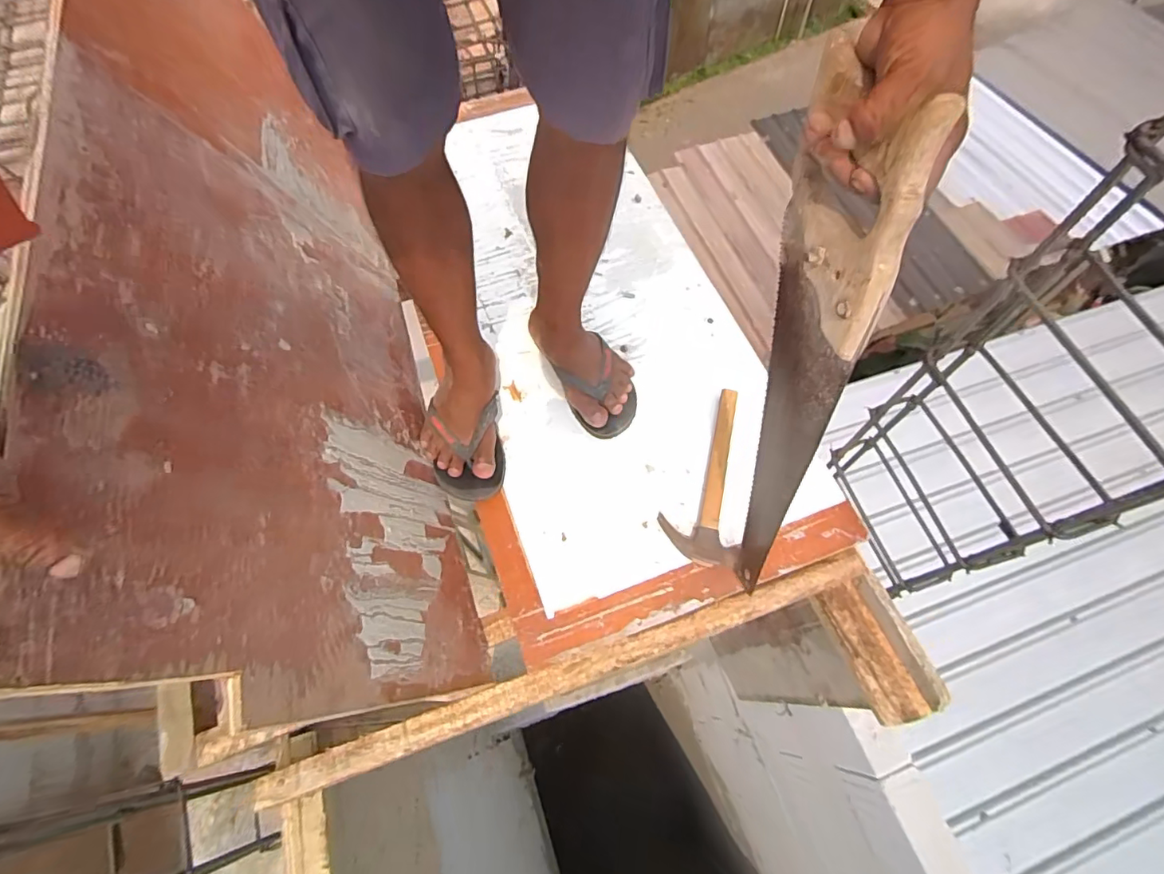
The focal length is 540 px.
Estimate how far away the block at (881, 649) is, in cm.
72.2
